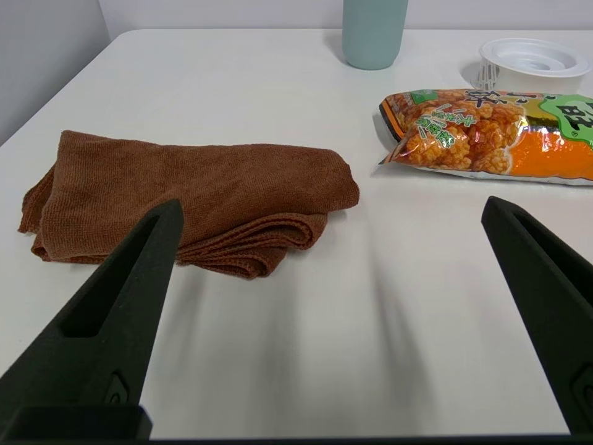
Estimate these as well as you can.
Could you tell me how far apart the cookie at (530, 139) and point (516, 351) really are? It's about 15.3cm.
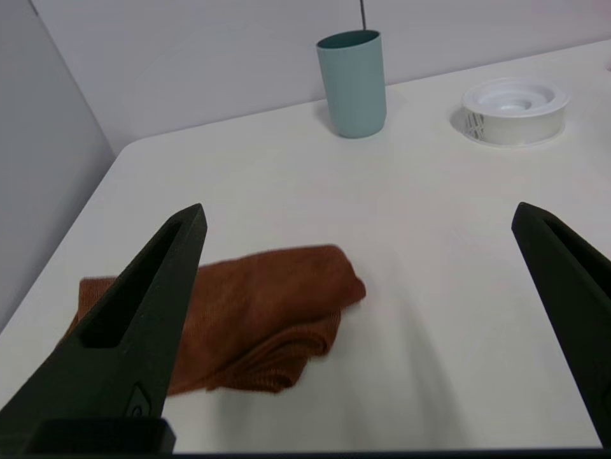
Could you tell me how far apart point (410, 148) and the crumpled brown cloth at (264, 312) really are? It's about 27.3cm.
